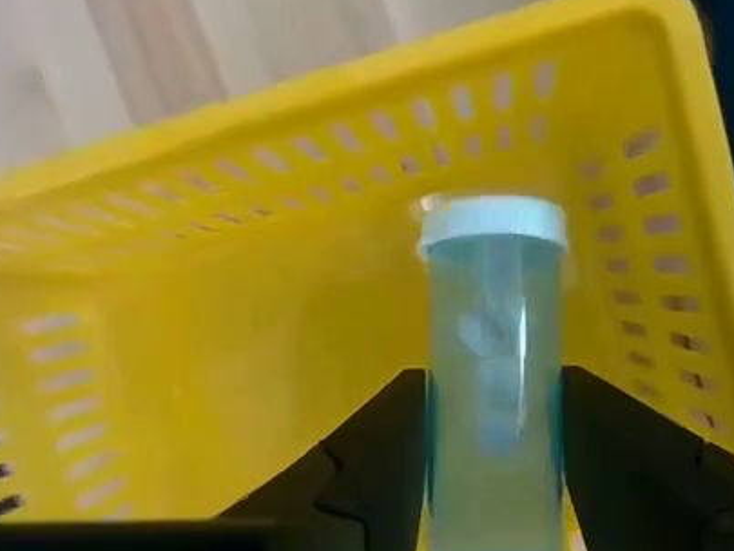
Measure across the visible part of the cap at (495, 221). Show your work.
Physical span ≈ 2.5 cm
Opposite edges: (424, 224), (563, 220)
Apparent span = √((563 - 424)² + (224 - 220)²) = 139 px
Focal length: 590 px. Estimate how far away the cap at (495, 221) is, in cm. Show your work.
Depth = focal length × physical span / apparent span = 590 × 2.5 / 139 = 10.6 cm
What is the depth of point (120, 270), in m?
0.160
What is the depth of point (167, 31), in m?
0.165
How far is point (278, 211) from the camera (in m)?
0.150
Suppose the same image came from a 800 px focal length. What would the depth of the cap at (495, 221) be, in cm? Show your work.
Depth = focal length × physical span / apparent span = 800 × 2.5 / 139 = 14.4 cm
